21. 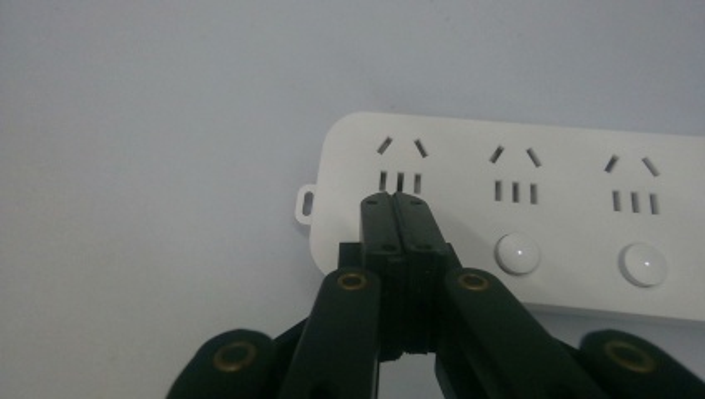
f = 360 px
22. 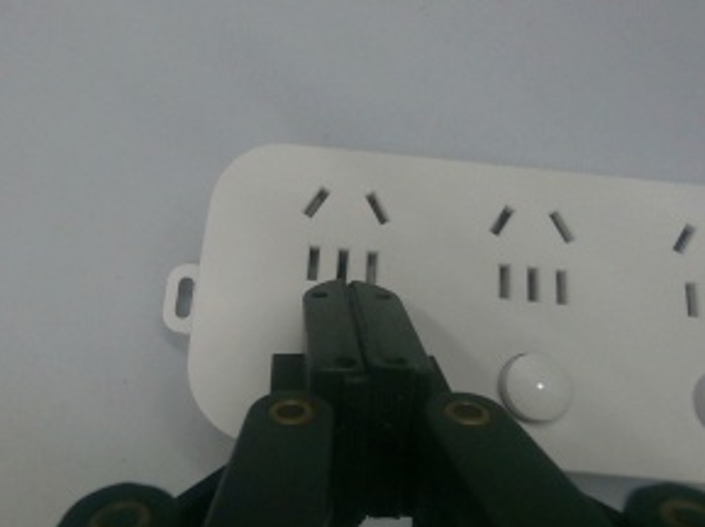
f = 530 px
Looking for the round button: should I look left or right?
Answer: right
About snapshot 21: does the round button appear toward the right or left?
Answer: right
